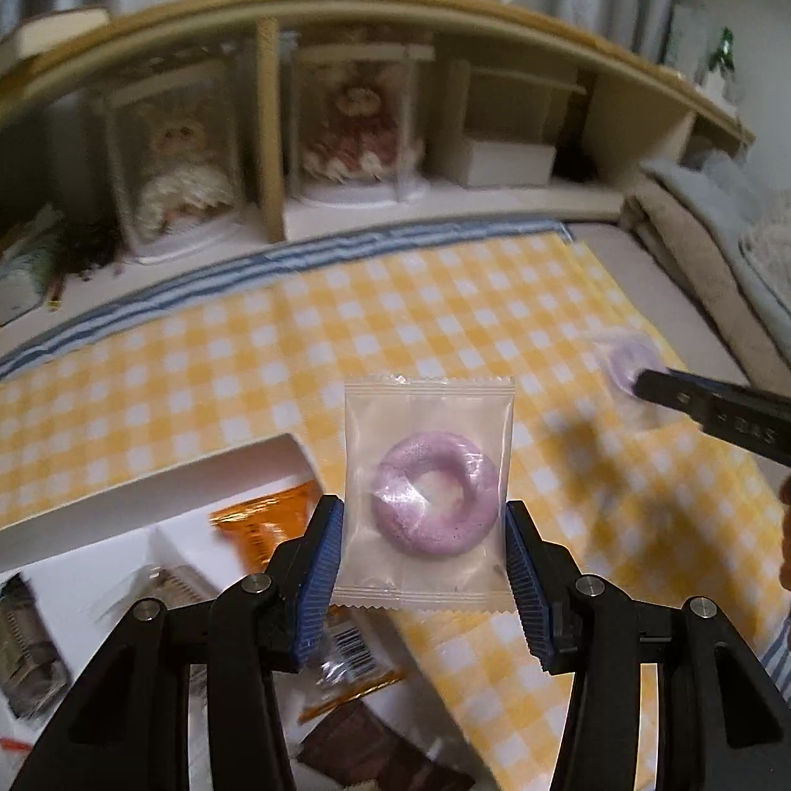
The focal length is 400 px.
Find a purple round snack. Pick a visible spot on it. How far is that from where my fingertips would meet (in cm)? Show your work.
Where the fingertips would meet: pixel (422, 511), depth ≈ 13.1 cm
Purple round snack: pixel (405, 516), depth ≈ 11.1 cm
Ahead = object depth - fingertip depth = 11.1 - 13.1 = -2.0 cm
Right of the fingertips ≈ -0.5 cm
Down from the fingertips ≈ -0.4 cm
Total distance = √(ahead² + right² + down²) = √((-2.0)² + (-0.5)² + (-0.4)²) = 2.1 cm
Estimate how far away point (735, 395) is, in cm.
16.0
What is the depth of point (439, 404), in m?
0.123
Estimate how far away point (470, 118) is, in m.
0.428
